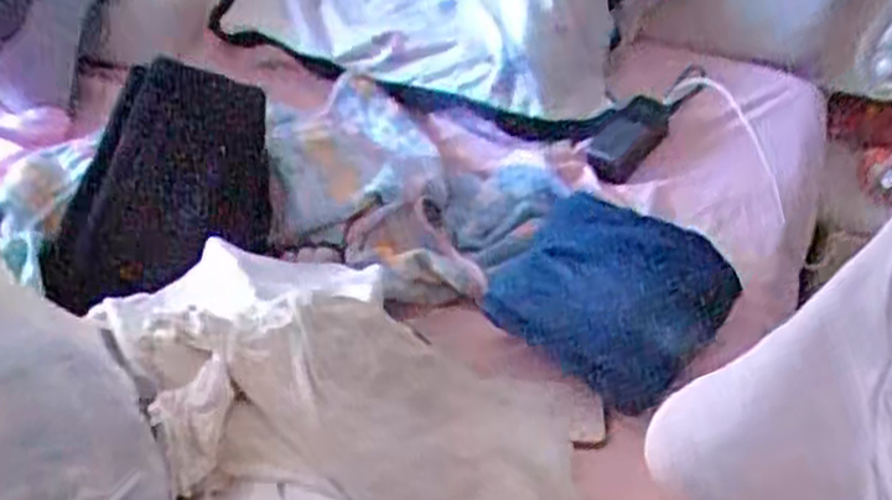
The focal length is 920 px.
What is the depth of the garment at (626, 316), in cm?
104.6
